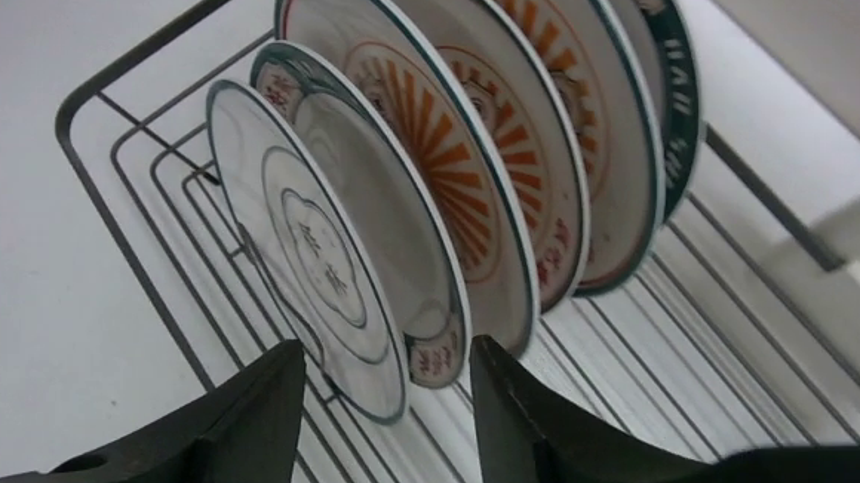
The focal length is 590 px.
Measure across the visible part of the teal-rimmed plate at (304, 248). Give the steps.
Real span ~ 17.7 cm
Edge pixels: (210, 87), (399, 418)
Span in pixels = sqrt((399 - 210)**2 + (418 - 87)**2) = 381 px
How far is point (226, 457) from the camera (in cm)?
8.6
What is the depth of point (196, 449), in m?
0.081
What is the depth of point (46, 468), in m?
0.371
